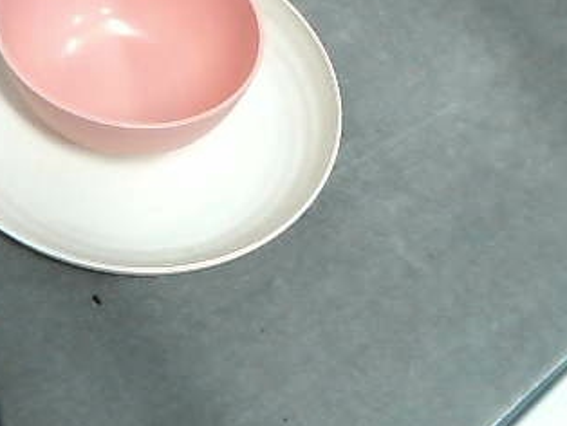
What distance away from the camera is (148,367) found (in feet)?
1.170

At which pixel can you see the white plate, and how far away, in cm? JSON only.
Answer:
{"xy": [204, 208], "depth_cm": 39.8}

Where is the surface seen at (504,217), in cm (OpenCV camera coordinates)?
(12.0, 0.2, 44.2)

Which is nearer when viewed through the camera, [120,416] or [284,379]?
[120,416]

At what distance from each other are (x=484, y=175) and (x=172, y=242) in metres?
0.181

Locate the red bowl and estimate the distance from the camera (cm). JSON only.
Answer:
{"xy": [125, 33], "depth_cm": 43.2}

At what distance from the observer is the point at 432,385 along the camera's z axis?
1.260 feet

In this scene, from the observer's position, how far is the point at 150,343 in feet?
1.187

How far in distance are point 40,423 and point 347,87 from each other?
0.241 metres

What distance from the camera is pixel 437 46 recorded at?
492mm

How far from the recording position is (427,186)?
440 mm

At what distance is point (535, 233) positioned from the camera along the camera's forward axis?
1.451 ft

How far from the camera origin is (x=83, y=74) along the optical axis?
41.5 cm

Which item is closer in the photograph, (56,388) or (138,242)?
(56,388)

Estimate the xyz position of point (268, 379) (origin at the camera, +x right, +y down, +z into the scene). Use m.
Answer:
(-0.007, 0.075, 0.366)

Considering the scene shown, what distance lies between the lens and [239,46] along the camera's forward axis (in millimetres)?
414

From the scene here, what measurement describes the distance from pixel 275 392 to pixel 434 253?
0.115 metres

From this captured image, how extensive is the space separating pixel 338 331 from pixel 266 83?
0.141m

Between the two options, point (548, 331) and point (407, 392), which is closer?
point (407, 392)
